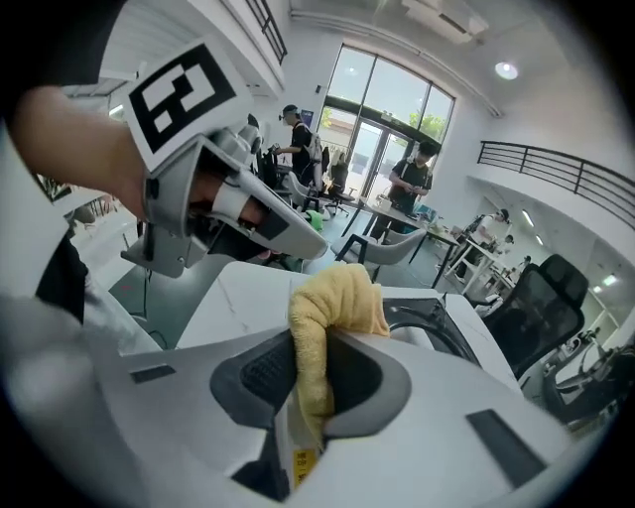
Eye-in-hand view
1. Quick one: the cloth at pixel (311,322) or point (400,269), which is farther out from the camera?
point (400,269)
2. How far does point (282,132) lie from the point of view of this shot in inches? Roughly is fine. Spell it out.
one hundred twenty-three inches
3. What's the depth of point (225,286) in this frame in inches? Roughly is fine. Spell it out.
ten inches
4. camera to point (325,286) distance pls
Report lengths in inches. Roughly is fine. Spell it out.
four inches
